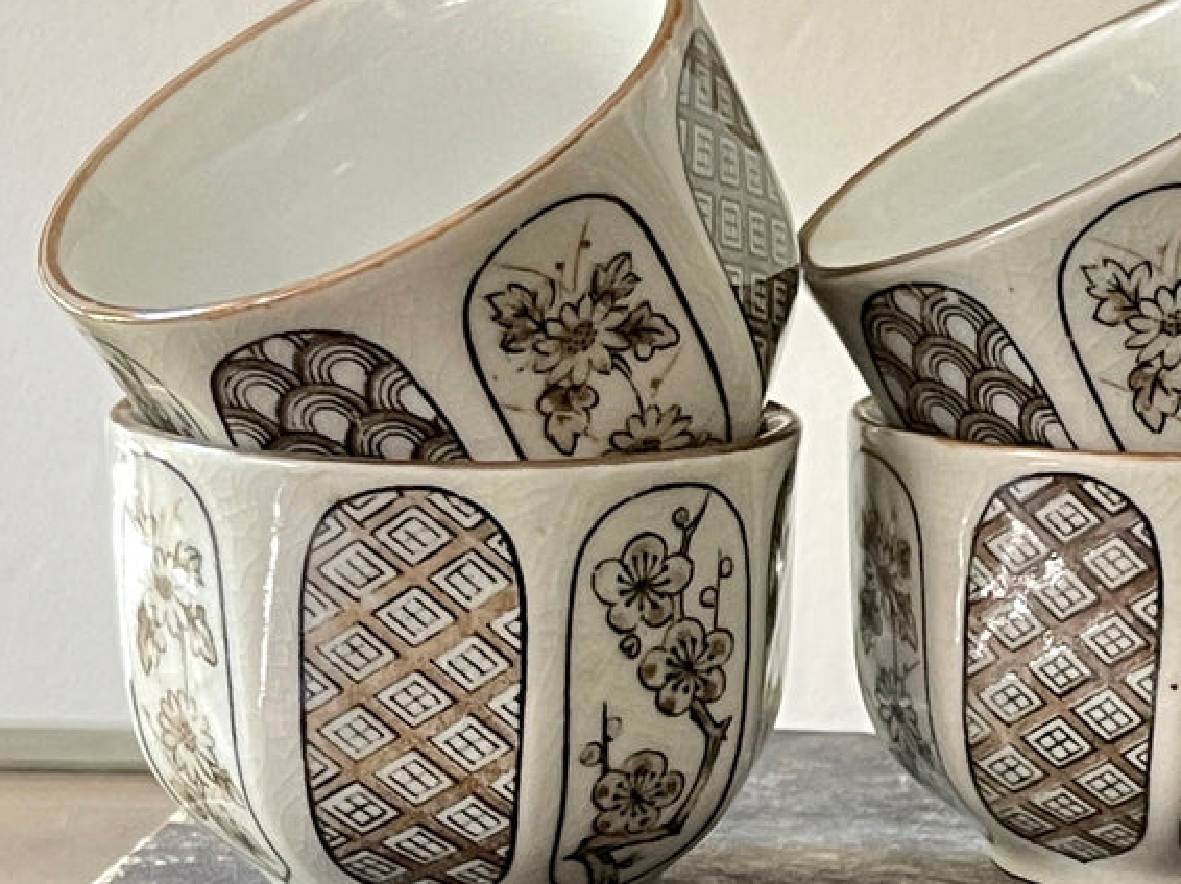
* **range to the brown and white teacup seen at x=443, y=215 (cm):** 52
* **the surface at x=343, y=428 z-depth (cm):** 48
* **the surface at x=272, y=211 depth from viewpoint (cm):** 53
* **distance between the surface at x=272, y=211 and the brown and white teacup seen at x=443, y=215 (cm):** 2
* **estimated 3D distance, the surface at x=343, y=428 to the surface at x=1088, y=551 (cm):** 8
